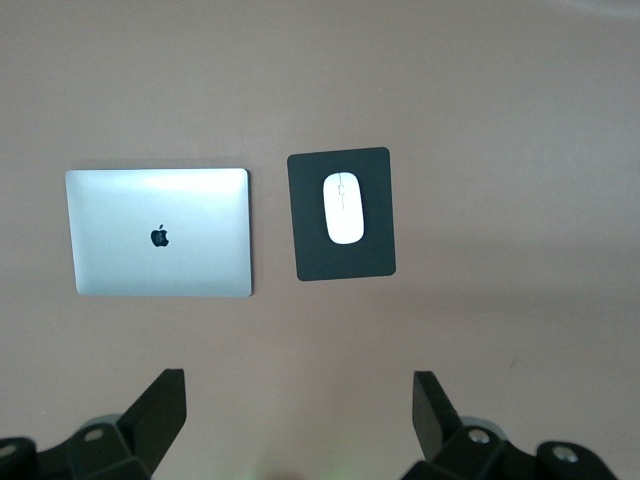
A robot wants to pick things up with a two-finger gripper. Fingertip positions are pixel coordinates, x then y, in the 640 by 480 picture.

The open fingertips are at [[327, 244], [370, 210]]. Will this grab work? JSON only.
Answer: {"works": true}

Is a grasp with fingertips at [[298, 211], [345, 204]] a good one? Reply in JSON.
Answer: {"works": false, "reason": "finger_hits_object"}

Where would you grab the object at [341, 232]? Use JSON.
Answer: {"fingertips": [[319, 209], [367, 204]]}

